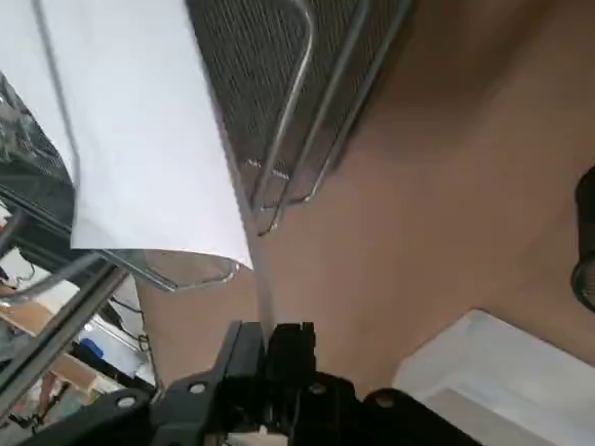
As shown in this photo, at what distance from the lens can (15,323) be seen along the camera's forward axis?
1.559 meters

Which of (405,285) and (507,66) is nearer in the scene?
(507,66)

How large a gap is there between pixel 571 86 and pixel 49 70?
34.9cm

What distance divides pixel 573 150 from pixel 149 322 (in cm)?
104.9

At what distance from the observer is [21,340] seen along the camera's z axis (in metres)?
2.582

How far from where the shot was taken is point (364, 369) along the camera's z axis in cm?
72.1

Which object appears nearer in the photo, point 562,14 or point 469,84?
point 562,14

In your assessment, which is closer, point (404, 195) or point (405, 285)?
point (404, 195)

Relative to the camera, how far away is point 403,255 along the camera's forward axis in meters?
0.470

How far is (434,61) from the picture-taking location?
0.991ft

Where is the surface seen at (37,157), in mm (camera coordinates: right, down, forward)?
(-225, -57, 339)

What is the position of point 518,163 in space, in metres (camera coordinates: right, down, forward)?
(0.186, -0.050, 0.331)

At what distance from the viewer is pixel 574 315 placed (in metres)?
0.423

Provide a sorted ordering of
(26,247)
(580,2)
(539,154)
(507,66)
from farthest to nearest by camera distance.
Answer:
(26,247)
(539,154)
(507,66)
(580,2)

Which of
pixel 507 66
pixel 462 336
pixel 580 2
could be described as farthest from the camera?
pixel 462 336

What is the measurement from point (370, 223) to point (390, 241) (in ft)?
0.110

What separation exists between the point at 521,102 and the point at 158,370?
4.858 feet

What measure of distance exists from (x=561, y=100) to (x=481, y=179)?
91 mm

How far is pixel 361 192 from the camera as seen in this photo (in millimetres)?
427

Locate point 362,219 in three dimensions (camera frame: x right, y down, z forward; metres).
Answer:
(0.075, -0.004, 0.456)

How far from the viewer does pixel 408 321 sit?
55.8 centimetres

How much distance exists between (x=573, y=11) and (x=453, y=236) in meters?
0.225

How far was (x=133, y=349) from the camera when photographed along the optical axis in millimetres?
1379
